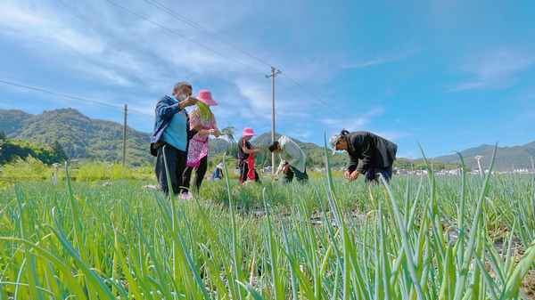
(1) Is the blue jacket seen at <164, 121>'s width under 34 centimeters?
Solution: no
